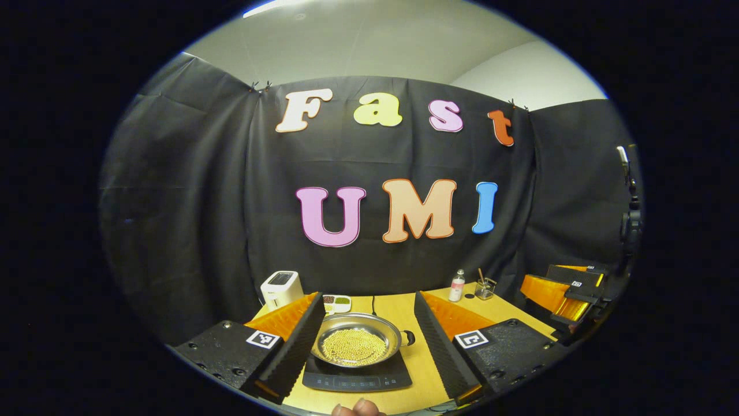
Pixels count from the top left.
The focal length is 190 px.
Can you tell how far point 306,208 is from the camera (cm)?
74
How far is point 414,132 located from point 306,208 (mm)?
618
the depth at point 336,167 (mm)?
732
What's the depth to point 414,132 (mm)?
755
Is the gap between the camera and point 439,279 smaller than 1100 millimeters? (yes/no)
Yes
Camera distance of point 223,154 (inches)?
23
